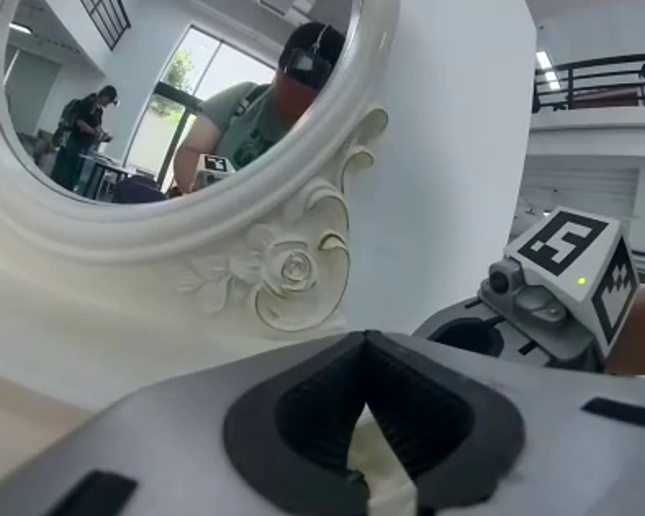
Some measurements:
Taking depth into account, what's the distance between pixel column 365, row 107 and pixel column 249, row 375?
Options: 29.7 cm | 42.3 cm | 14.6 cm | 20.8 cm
29.7 cm
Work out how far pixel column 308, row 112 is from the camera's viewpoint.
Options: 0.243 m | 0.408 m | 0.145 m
0.243 m
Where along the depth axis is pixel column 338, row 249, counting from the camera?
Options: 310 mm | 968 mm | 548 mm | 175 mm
310 mm
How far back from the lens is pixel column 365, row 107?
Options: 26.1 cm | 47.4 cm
26.1 cm
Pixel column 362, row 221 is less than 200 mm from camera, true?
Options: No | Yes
No
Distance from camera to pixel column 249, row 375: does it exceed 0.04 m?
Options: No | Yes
Yes
